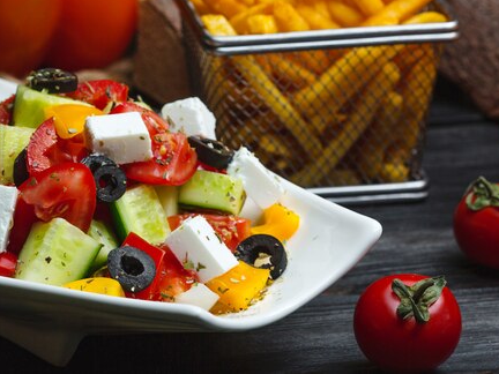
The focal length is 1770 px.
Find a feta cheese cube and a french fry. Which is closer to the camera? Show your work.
Feta cheese cube: pixel (200, 248), depth ≈ 57.1 cm
French fry: pixel (350, 128), depth ≈ 70.4 cm
Depths: 57.1 < 70.4
Closer: feta cheese cube
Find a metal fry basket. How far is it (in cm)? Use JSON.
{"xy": [322, 101], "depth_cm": 69.4}
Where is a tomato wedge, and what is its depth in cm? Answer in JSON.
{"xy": [221, 226], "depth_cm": 60.0}
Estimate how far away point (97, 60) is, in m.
0.877
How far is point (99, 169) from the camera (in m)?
0.582
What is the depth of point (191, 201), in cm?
60.8
